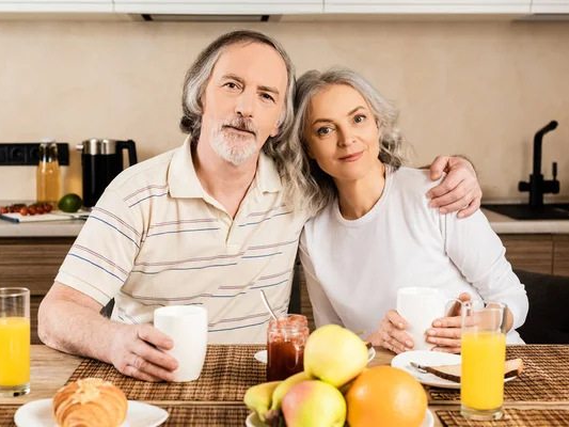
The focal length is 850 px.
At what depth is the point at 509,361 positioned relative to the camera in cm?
138

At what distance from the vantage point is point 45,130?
334 cm

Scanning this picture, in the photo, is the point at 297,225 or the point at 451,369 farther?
the point at 297,225

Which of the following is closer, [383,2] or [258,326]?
[258,326]

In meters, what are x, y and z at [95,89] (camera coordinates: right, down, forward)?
(-0.74, -0.49, 3.33)

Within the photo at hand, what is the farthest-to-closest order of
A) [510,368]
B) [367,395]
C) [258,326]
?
1. [258,326]
2. [510,368]
3. [367,395]

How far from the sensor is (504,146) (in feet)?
11.2

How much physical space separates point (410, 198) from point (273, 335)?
74 cm

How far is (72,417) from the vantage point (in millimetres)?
1108

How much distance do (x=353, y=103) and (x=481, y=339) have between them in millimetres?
849

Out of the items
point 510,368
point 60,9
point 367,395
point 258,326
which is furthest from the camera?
point 60,9

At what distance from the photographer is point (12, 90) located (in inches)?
130

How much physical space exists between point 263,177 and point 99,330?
655 millimetres

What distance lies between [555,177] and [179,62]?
153 centimetres

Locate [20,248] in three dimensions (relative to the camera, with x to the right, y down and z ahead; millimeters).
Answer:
(-876, 115, 2825)

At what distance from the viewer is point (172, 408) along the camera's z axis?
1.26 meters

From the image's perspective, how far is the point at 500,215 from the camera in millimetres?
3016

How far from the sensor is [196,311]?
4.58ft

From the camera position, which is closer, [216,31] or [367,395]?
[367,395]

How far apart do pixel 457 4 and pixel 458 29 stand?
36 cm

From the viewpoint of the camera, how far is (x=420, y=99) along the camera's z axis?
11.1 feet

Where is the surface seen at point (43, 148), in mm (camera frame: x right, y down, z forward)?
(-921, -246, 3247)

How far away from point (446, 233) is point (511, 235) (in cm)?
99
